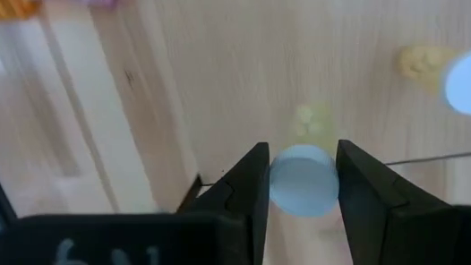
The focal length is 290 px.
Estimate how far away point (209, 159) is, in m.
0.202
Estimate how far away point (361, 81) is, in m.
0.180
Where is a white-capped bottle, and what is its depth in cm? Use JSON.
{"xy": [303, 180], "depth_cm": 9.3}
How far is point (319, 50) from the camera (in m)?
0.176
